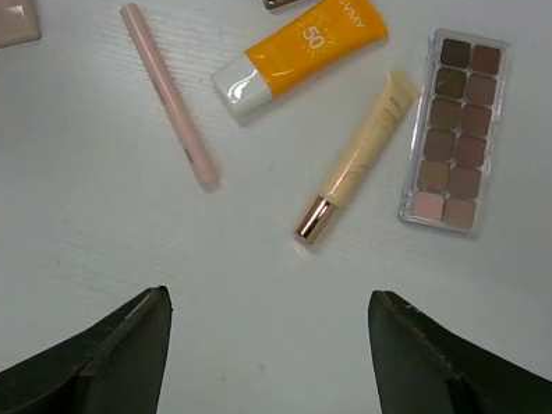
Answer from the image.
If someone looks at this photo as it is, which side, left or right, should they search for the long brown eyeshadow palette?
Right
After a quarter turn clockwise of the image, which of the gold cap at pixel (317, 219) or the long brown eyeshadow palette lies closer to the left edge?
The gold cap
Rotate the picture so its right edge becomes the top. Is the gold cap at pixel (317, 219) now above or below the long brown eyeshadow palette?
Below
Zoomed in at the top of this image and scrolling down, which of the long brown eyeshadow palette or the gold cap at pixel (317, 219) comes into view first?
The long brown eyeshadow palette
